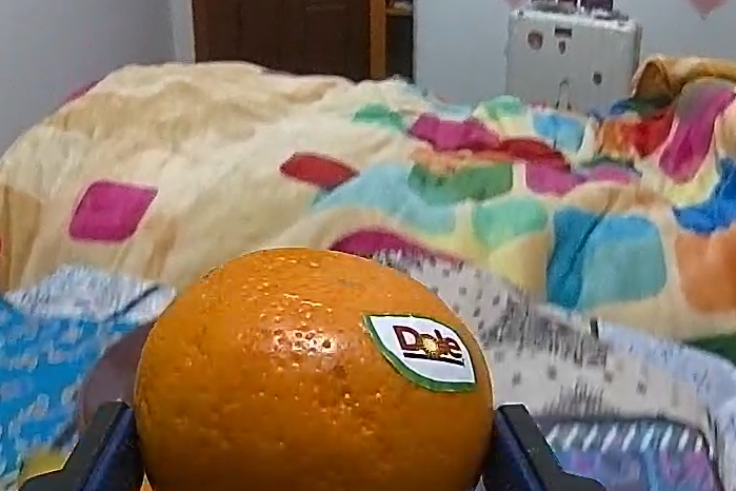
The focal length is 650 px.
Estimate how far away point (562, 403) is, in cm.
31.0
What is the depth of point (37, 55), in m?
1.847
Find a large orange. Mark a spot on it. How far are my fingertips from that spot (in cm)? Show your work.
Where the fingertips would meet: pixel (312, 437), depth ≈ 12.9 cm
Large orange: pixel (312, 397), depth ≈ 9.1 cm
Ahead = object depth − fingertip depth = 9.1 − 12.9 = -3.8 cm
Right of the fingertips ≈ 0.0 cm
Down from the fingertips ≈ -1.7 cm
Total distance = √(ahead² + right² + down²) = √((-3.8)² + 0.0² + (-1.7)²) = 4.2 cm
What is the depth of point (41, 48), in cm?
186.8
